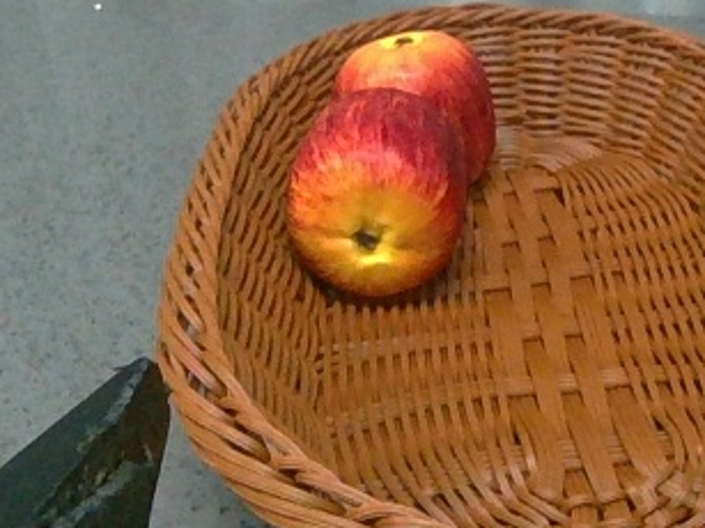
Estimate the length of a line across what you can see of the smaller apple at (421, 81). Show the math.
Real size ~ 6.5 cm
Edge pixels: (364, 44), (495, 129)
Size in pixels = sqrt((495 - 364)**2 + (129 - 44)**2) = 156 px
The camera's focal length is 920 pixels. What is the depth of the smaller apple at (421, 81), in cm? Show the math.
Depth = focal length * real size / size in pixels = 920 * 6.5 / 156 = 38.3 cm
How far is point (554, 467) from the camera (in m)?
0.265
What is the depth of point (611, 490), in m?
0.258
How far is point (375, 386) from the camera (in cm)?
29.5
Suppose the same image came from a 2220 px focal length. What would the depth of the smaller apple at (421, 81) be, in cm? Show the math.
Depth = focal length * real size / size in pixels = 2220 * 6.5 / 156 = 92.5 cm
